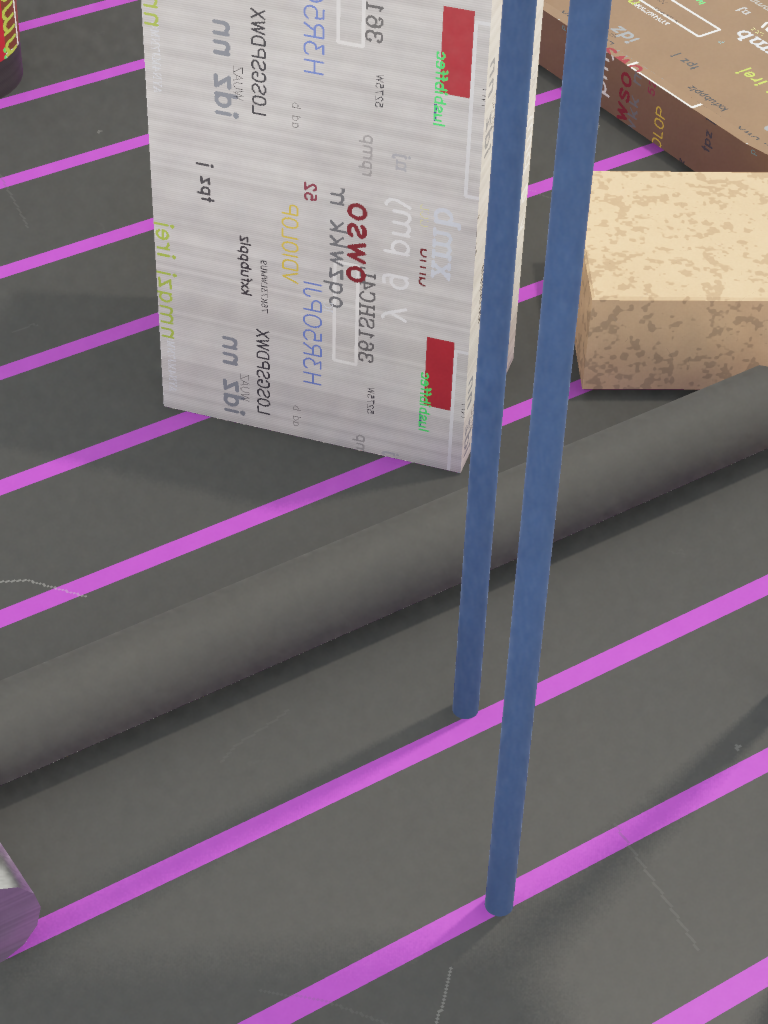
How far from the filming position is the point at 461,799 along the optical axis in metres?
0.527

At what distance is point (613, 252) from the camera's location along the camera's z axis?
0.649 metres

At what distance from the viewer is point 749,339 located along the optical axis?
642 mm

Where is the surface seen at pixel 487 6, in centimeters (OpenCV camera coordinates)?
(2.6, -12.9, 52.2)

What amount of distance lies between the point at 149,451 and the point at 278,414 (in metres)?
0.041

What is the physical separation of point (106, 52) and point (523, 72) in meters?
0.428

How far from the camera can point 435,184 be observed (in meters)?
0.561

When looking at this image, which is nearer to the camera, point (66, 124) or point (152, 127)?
point (152, 127)

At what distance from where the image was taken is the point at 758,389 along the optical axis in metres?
0.620

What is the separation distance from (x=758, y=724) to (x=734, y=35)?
37.6 cm

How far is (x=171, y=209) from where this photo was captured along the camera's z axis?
595 mm

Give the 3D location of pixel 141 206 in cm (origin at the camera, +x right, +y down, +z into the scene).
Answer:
(-8.7, -10.9, 73.2)

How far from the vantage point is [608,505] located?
594mm

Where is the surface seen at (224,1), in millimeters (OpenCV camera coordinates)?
(-42, -136, 546)

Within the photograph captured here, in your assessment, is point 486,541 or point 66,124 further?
point 66,124

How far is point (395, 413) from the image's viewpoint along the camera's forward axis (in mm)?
617

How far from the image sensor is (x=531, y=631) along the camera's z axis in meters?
0.436

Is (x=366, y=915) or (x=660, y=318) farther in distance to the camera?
(x=660, y=318)

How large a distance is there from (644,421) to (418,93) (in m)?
0.124

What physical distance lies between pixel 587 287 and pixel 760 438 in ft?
0.238

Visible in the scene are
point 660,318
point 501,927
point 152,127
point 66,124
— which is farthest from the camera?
point 66,124

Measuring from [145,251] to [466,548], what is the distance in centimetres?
24.7

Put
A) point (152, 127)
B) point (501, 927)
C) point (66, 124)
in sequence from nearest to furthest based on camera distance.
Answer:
point (501, 927)
point (152, 127)
point (66, 124)
